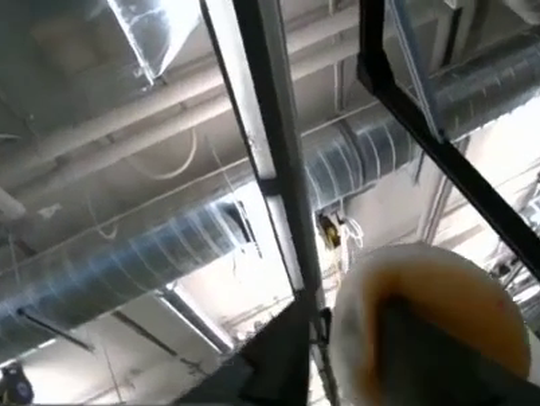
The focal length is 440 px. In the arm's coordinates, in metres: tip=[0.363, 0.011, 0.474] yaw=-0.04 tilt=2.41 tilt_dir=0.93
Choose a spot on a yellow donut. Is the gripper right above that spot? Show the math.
Yellow donut: pixel (457, 316)
Where the gripper would land: (352, 321)
Error right in the picture ≈ 0.022 m
Error up in the picture ≈ -0.003 m
Picture right, in the arm's axes = (cos(yaw), sin(yaw)) = (cos(-0.04), sin(-0.04)) = (0.999, -0.040)
Picture up, in the arm's axes = (-sin(yaw), cos(yaw)) = (0.040, 0.999)
Move = error right · picture right + error up · picture up = 0.022 · (0.999, -0.040) + (-0.003) · (0.040, 0.999) = (0.022, -0.004) m
Target = tip + move = (0.363, 0.011) + (0.022, -0.004) = (0.385, 0.007) m
Length of the move = √(0.022² + (-0.004)²) = 0.022 m
Lined up (within 0.02 m)? 0.022 ≥ 0.02, so no
